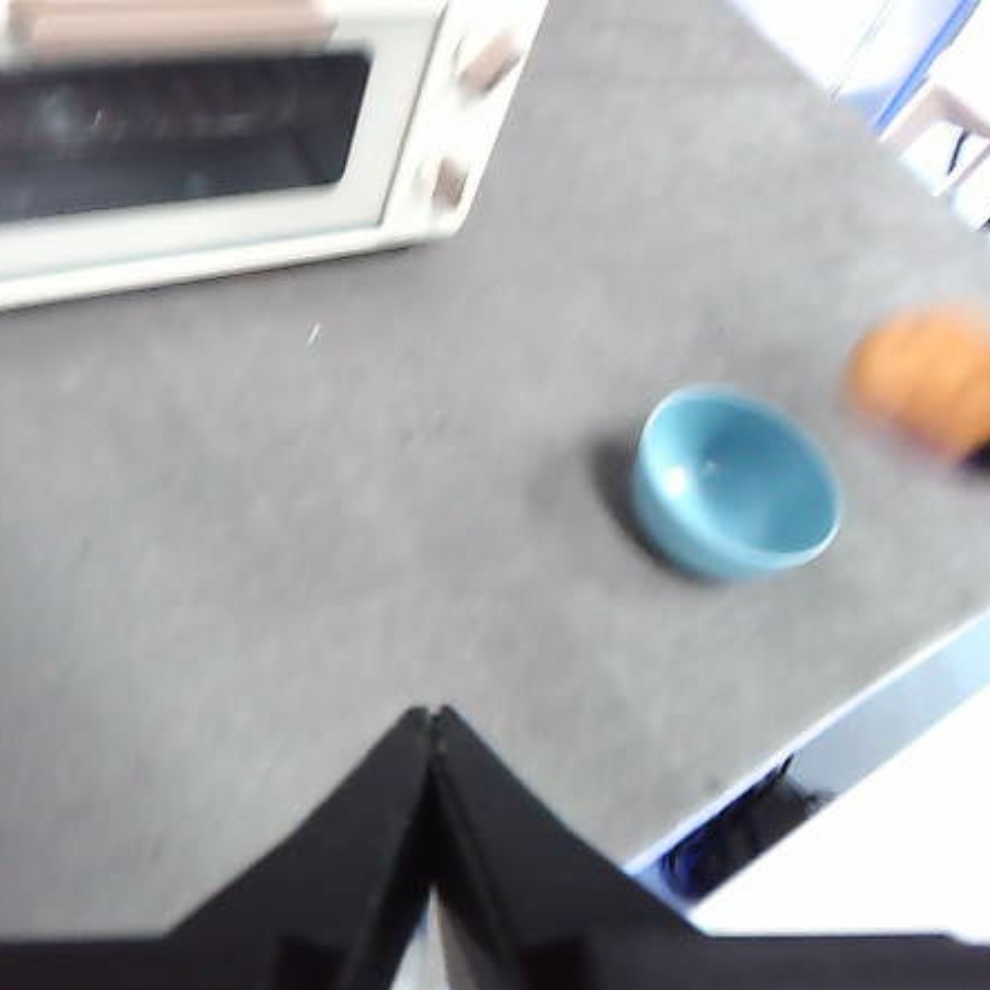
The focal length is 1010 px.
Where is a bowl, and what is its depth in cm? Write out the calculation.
Location: (739, 480)
Endpoints: (628, 494), (829, 471)
Apparent size = sqrt((829 - 628)**2 + (494 - 471)**2) = 202 px
True size ~ 12.0 cm
Distance = focal length * true size / apparent size = 1010 * 12.0 / 202 = 60.0 cm
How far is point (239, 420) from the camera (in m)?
0.552
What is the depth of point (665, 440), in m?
0.606
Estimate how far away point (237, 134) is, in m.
0.517
